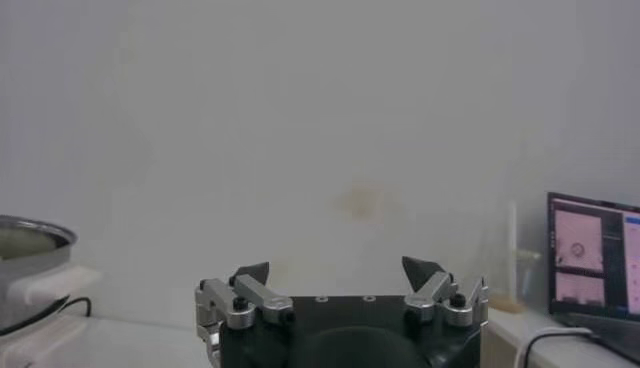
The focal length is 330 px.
[request] How far would I have to move to get from the surface at (194, 75) to the surface at (590, 281) in a straight line in inches?
[reply] About 35.6 inches, straight-line.
[request] When you look at this photo, can you tell me which of the two, the surface at (297, 331) or the surface at (340, 83), is positioned farther away from the camera that took it?
[reply] The surface at (340, 83) is the more distant one.
[request] How far off is the surface at (194, 75) from whoever took this picture in inches?
[reply] 26.9 inches, roughly.
[request] I want to know how far the surface at (383, 60) is from the camera. In inches, please.
[reply] Somewhere near 27.6 inches.
[request] In this picture, how far from the camera is the surface at (590, 281) in inches?
[reply] About 25.5 inches from the camera.
[request] What is the Euclidean distance between the surface at (383, 60) and the surface at (50, 132) in inches?
[reply] Straight line: 28.0 inches.
